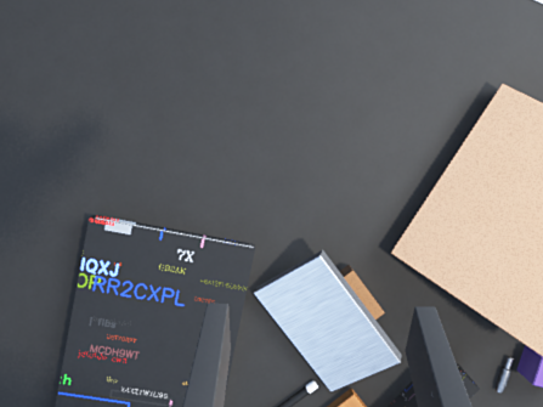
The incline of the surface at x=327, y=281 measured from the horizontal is 24°.
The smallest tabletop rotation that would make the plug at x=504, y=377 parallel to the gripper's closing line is 75°.
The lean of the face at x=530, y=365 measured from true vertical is 0°.
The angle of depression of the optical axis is 81°.
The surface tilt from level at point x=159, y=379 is 0°.
